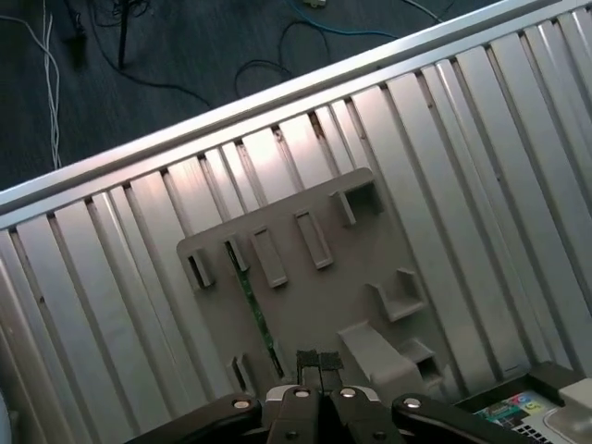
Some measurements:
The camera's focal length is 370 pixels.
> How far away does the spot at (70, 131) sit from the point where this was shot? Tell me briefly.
The spot at (70, 131) is at a depth of 118.6 centimetres.
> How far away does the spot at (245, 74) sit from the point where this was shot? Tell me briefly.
The spot at (245, 74) is at a depth of 120.3 centimetres.
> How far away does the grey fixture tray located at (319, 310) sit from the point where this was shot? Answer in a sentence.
The grey fixture tray located at (319, 310) is at a depth of 35.9 centimetres.
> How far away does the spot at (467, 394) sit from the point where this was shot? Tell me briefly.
The spot at (467, 394) is at a depth of 36.9 centimetres.
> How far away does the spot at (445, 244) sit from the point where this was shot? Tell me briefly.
The spot at (445, 244) is at a depth of 37.4 centimetres.
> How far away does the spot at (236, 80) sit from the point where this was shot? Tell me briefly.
The spot at (236, 80) is at a depth of 120.1 centimetres.
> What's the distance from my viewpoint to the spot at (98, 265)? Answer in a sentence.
Judging by eye, the spot at (98, 265) is 36.0 centimetres from the camera.
